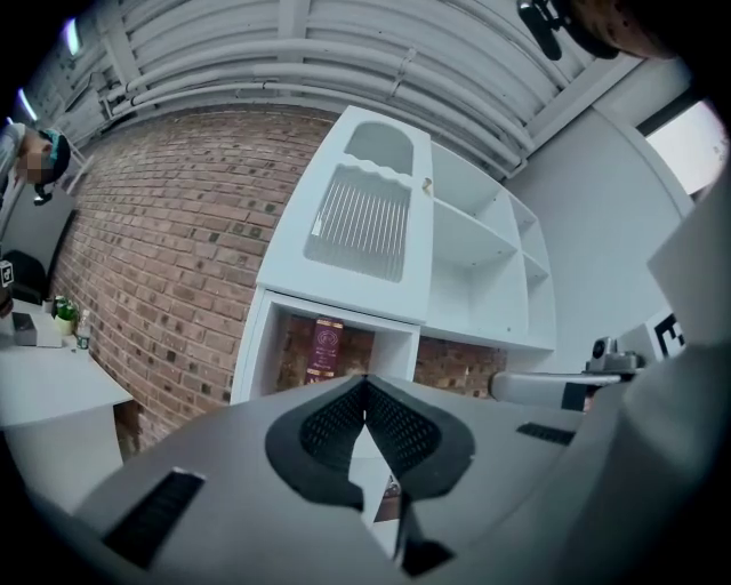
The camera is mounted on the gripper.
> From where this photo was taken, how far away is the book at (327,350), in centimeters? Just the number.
25.7
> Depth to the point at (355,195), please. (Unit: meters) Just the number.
0.332
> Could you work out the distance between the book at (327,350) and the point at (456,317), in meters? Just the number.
0.555
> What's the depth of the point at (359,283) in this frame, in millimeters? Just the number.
285
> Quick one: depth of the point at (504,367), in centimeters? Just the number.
73.9
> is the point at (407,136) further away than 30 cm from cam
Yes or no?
yes
